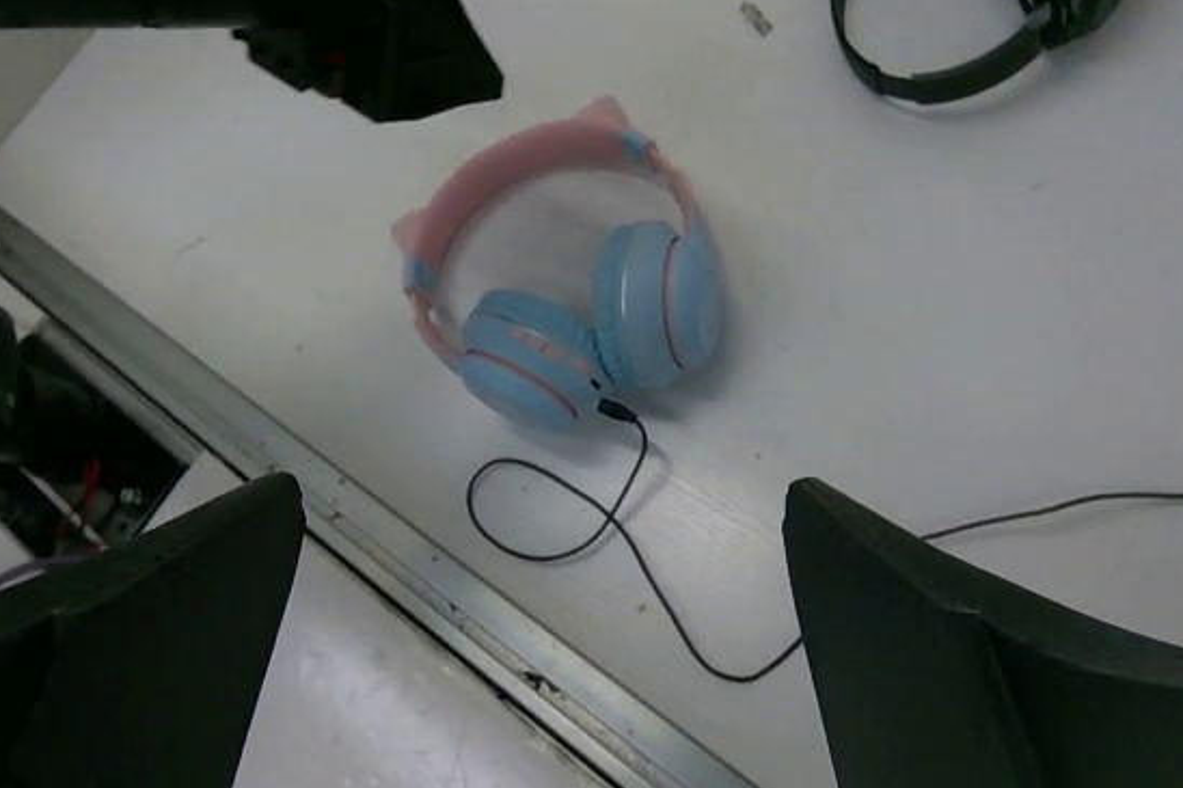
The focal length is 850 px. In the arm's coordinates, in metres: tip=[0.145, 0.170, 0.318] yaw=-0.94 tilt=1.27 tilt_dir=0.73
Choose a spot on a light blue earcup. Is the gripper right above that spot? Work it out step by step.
Light blue earcup: pixel (532, 363)
Spot straight below the gripper: (756, 644)
Gap right in the picture: about -0.092 m
Gap up in the picture: about 0.130 m
Picture right, in the arm's axes = (cos(yaw), sin(yaw)) = (cos(-0.94), sin(-0.94)) = (0.590, -0.808)
Picture up, in the arm's axes = (-sin(yaw), cos(yaw)) = (0.808, 0.590)
Move = gap right * picture right + gap up * picture up = -0.092 * (0.590, -0.808) + 0.130 * (0.808, 0.590) = (0.051, 0.151) m
Target = tip + move = (0.145, 0.170) + (0.051, 0.151) = (0.196, 0.321) m
Distance to move = sqrt(0.051^2 + 0.151^2) = 0.159 m
Lined up (within 0.02 m)? 0.159 >= 0.02, so no
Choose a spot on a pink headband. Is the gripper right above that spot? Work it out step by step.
Pink headband: pixel (599, 137)
Spot straight below the gripper: (756, 644)
Gap right in the picture: about -0.070 m
Gap up in the picture: about 0.298 m
Picture right, in the arm's axes = (cos(yaw), sin(yaw)) = (cos(-0.94), sin(-0.94)) = (0.590, -0.808)
Picture up, in the arm's axes = (-sin(yaw), cos(yaw)) = (0.808, 0.590)
Move = gap right * picture right + gap up * picture up = -0.070 * (0.590, -0.808) + 0.298 * (0.808, 0.590) = (0.199, 0.232) m
Target = tip + move = (0.145, 0.170) + (0.199, 0.232) = (0.344, 0.402) m
Distance to move = sqrt(0.199^2 + 0.232^2) = 0.306 m
Lined up (within 0.02 m)? 0.306 >= 0.02, so no
